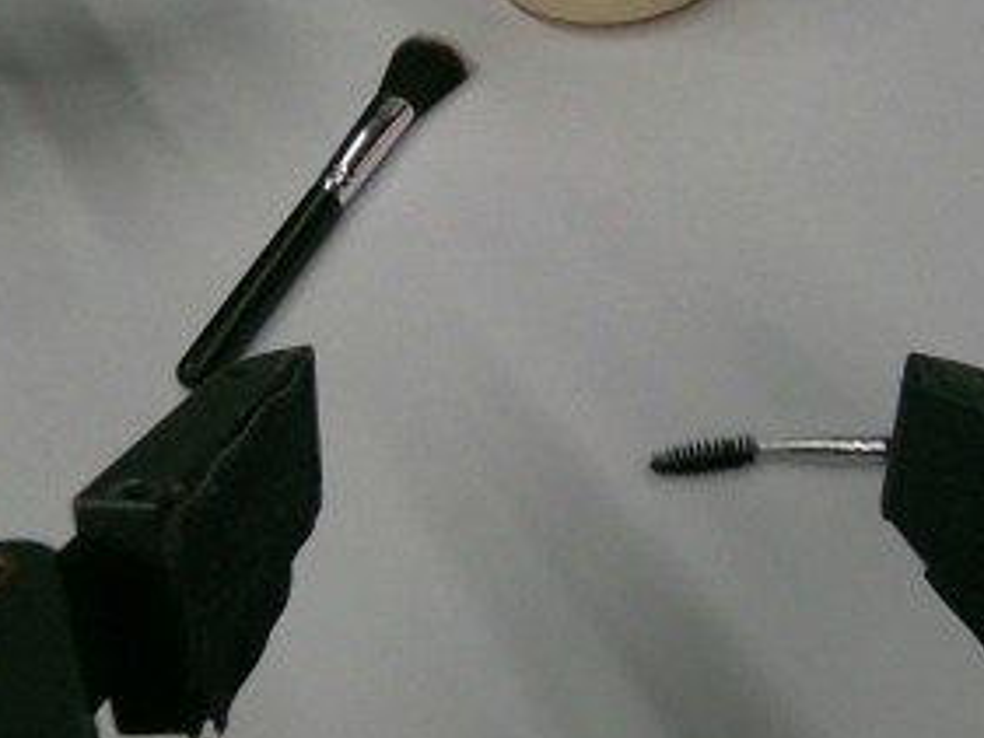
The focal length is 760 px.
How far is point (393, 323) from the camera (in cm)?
22.6
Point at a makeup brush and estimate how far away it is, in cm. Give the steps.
Pixel: (428, 64)
Edges: (178, 374), (448, 43)
Size in pixels = √((448 - 178)² + (374 - 43)²) = 427 px
Actual size ≈ 14.5 cm
Distance = focal length · actual size / size in pixels = 760 · 14.5 / 427 = 25.8 cm
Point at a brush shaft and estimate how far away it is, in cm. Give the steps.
Pixel: (236, 323)
Edges: (190, 383), (331, 196)
Size in pixels = √((331 - 190)² + (383 - 196)²) = 234 px
Actual size ≈ 7.3 cm
Distance = focal length · actual size / size in pixels = 760 · 7.3 / 234 = 23.7 cm
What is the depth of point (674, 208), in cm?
23.4
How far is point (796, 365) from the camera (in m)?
0.202
